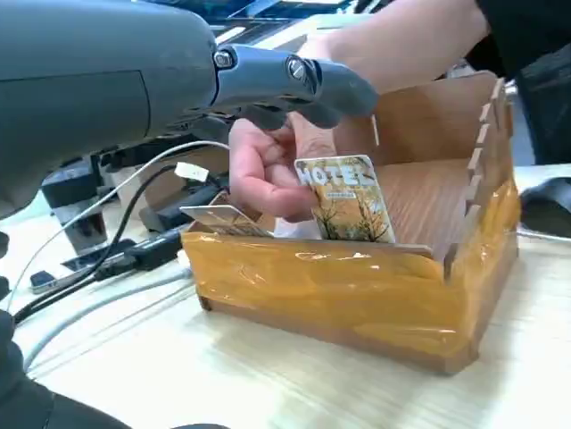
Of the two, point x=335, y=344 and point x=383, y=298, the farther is point x=335, y=344.
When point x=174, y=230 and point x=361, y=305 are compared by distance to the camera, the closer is point x=361, y=305.
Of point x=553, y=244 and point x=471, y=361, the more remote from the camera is point x=553, y=244.
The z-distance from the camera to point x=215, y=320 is 307 millimetres.
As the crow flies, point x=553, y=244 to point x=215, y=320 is 272 millimetres.
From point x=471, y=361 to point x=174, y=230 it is 418 millimetres.
